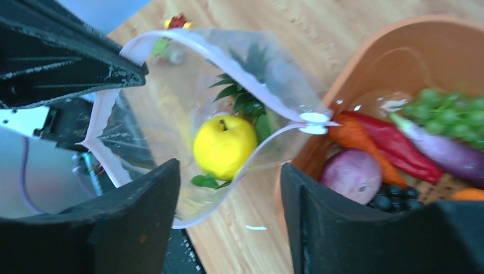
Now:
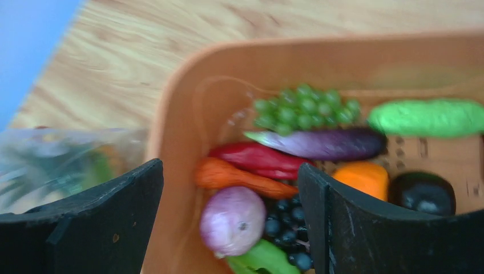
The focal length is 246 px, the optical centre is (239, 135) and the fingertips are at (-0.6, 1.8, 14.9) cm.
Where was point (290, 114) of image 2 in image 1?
[453, 118]
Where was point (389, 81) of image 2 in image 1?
out of view
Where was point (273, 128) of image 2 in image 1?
[424, 121]
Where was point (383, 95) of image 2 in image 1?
out of view
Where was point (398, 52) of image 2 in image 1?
out of view
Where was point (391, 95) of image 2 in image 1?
out of view
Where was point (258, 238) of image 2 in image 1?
[365, 204]
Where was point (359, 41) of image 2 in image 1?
out of view
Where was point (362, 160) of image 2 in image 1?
out of view
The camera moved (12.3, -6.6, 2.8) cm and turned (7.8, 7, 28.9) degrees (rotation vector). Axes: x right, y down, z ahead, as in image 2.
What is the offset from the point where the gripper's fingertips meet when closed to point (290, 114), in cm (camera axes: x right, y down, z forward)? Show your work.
Match in image 1: (453, 118)
Lens distortion: small
Corrected for the turn = (453, 118) rotated by (-7.8, -7, -28.9) degrees = (379, 67)
Parallax in x = 379 - 290 = 89 px
Pixels from centre = 379 - 239 = 140 px
Depth = (focal length * move right - pixels from centre * move ahead) / parallax = (246 * 12.3 - 140 * 2.8) / 89 = (3025.8 - 392) / 89 = 2633.8 / 89 = 29.6 cm
Right of the camera = (x - centre x) * depth / focal length = (290 - 239) * 29.6 / 246 = 6.1 cm
Down from the camera = (y - centre y) * depth / focal length = (114 - 135) * 29.6 / 246 = -2.5 cm
From the fingertips = (right, down, depth) - fingertips = (6.1, -2.5, 29.6) - (-0.6, 1.8, 14.9) = (6.7, -4.3, 14.7) cm
Between the fingers? no
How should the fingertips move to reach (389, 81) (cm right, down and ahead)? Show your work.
Match in image 1: out of view, so can't triangulate
Estimated depth: about 27.7 cm
Right of the camera: about 17.1 cm
Down from the camera: about -6.1 cm
From the fingertips = (right, down, depth) - fingertips = (17.1, -6.1, 27.7) - (-0.6, 1.8, 14.9) = (17.7, -7.9, 12.8) cm
Between the fingers? no
